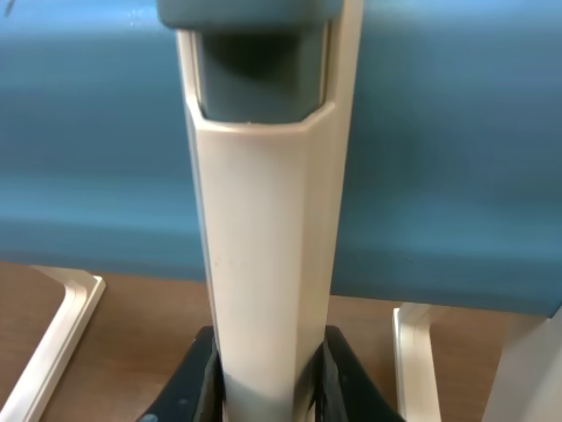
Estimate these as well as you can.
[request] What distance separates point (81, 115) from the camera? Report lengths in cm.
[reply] 8.0 cm
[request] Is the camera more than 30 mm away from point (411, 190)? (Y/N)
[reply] Y
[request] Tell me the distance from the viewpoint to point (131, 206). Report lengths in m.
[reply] 0.090 m
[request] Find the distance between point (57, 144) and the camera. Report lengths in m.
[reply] 0.085 m
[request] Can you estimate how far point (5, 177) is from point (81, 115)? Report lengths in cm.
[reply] 3.1 cm
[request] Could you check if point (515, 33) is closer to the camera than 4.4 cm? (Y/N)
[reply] N
